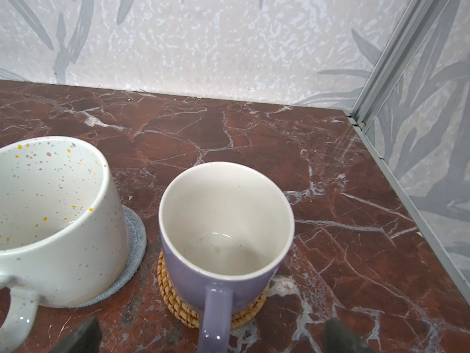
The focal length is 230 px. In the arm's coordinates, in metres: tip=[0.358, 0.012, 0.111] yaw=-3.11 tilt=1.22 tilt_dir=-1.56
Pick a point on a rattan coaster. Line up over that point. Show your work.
Rattan coaster: pixel (190, 317)
Going straight down, the gripper lands at: (200, 349)
Gap right in the image ≈ -0.006 m
Gap up in the image ≈ 0.034 m
Image right, in the arm's axes = (cos(yaw), sin(yaw)) = (cos(-3.11), sin(-3.11)) = (-1.000, -0.032)
Image up, in the arm's axes = (-sin(yaw), cos(yaw)) = (0.032, -1.000)
Move = gap right × image right + gap up × image up = -0.006 × (-1.000, -0.032) + 0.034 × (0.032, -1.000) = (0.007, -0.034) m
New position = tip + move = (0.358, 0.012) + (0.007, -0.034) = (0.365, -0.022) m
Distance to move = √(0.007² + (-0.034)²) = 0.035 m
Lined up to begin with (within 0.02 m)? 0.035 ≥ 0.02, so no
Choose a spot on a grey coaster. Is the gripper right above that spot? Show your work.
Grey coaster: pixel (139, 227)
Going straight down, the gripper lands at: (200, 349)
Gap right in the image ≈ -0.060 m
Gap up in the image ≈ 0.115 m
Image right, in the arm's axes = (cos(yaw), sin(yaw)) = (cos(-3.11), sin(-3.11)) = (-1.000, -0.032)
Image up, in the arm's axes = (-sin(yaw), cos(yaw)) = (0.032, -1.000)
Move = gap right × image right + gap up × image up = -0.060 × (-1.000, -0.032) + 0.115 × (0.032, -1.000) = (0.064, -0.113) m
New position = tip + move = (0.358, 0.012) + (0.064, -0.113) = (0.422, -0.101) m
Distance to move = √(0.064² + (-0.113)²) = 0.130 m
Lined up (within 0.02 m)? 0.130 ≥ 0.02, so no
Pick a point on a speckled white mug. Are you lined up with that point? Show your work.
Speckled white mug: pixel (30, 211)
Going straight down, the gripper lands at: (200, 349)
Gap right in the image ≈ -0.138 m
Gap up in the image ≈ 0.094 m
Image right, in the arm's axes = (cos(yaw), sin(yaw)) = (cos(-3.11), sin(-3.11)) = (-1.000, -0.032)
Image up, in the arm's axes = (-sin(yaw), cos(yaw)) = (0.032, -1.000)
Move = gap right × image right + gap up × image up = -0.138 × (-1.000, -0.032) + 0.094 × (0.032, -1.000) = (0.141, -0.090) m
New position = tip + move = (0.358, 0.012) + (0.141, -0.090) = (0.499, -0.078) m
Distance to move = √(0.141² + (-0.090)²) = 0.167 m
Lined up (within 0.02 m)? 0.167 ≥ 0.02, so no
